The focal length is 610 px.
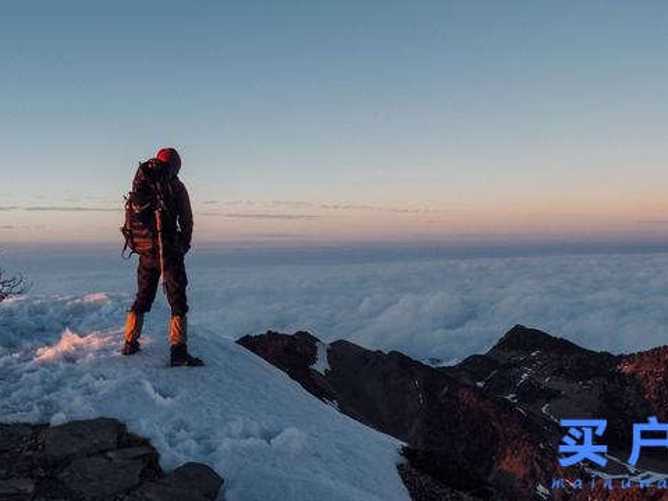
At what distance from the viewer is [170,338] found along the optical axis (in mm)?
12169

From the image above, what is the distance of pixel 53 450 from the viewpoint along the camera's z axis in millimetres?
8031

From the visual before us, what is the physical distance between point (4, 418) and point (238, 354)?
5287 mm

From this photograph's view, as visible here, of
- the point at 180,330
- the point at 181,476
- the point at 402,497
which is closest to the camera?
the point at 181,476

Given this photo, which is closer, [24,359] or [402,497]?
[402,497]

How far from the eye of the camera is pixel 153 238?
11059 mm

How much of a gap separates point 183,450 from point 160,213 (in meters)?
4.33

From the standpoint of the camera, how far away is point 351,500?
8.03 m

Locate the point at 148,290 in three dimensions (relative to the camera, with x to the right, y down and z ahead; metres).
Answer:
(-3.46, 0.74, 11.24)

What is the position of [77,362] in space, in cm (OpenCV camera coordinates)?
(-480, 209, 1125)

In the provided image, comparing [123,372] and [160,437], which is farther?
[123,372]

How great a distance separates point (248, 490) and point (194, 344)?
19.4ft

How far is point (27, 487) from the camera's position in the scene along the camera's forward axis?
707 centimetres

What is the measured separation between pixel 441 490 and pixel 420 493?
0.54m

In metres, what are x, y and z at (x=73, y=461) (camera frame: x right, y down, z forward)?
(-3.38, 2.73, 7.80)

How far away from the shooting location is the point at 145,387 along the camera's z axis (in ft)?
33.1

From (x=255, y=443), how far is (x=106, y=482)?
7.34ft

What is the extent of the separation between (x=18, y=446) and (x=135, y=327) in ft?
11.8

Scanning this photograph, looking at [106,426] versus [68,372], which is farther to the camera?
[68,372]

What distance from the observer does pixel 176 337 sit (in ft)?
37.4

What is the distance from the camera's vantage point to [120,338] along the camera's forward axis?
41.6 ft

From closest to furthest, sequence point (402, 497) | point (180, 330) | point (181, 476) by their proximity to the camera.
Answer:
point (181, 476)
point (402, 497)
point (180, 330)

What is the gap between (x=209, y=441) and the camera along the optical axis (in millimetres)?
8815
